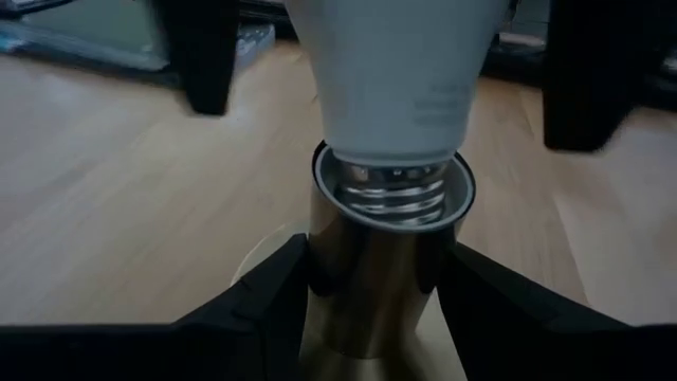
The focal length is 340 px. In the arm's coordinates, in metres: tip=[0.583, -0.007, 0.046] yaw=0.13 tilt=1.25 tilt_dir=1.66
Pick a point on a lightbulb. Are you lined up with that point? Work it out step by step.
Lightbulb: pixel (394, 74)
Going straight down, the gripper lands at: (354, 322)
Offset right in the image ≈ -0.007 m (as if seen from straight overhead; perspective puts the point's pixel right of the landing spot)
Offset up in the image ≈ -0.010 m (as if seen from straight overhead; perspective puts the point's pixel above the landing spot)
Image right, in the arm's axes = (cos(yaw), sin(yaw)) = (cos(0.13), sin(0.13)) = (0.992, 0.130)
Image up, in the arm's axes = (-sin(yaw), cos(yaw)) = (-0.130, 0.992)
Move = offset right * image right + offset up * image up = -0.007 * (0.992, 0.130) + (-0.010) * (-0.130, 0.992) = (-0.006, -0.011) m
Goal = tip + move = (0.583, -0.007) + (-0.006, -0.011) = (0.577, -0.018) m
Distance to move = sqrt((-0.006)^2 + (-0.011)^2) = 0.013 m
Lined up (within 0.02 m)? 0.013 < 0.02, so yes
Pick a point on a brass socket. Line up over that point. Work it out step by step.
Brass socket: pixel (376, 276)
Going straight down, the gripper lands at: (354, 322)
Offset right in the image ≈ -0.002 m
Offset up in the image ≈ -0.019 m (as if seen from straight overhead; perspective puts the point's pixel above the landing spot)
Image right, in the arm's axes = (cos(yaw), sin(yaw)) = (cos(0.13), sin(0.13)) = (0.992, 0.130)
Image up, in the arm's axes = (-sin(yaw), cos(yaw)) = (-0.130, 0.992)
Move = offset right * image right + offset up * image up = -0.002 * (0.992, 0.130) + (-0.019) * (-0.130, 0.992) = (0.000, -0.019) m
Goal = tip + move = (0.583, -0.007) + (0.000, -0.019) = (0.583, -0.026) m
Distance to move = sqrt(0.000^2 + (-0.019)^2) = 0.019 m
Lined up before moving (within 0.02 m)? 0.019 < 0.02, so yes
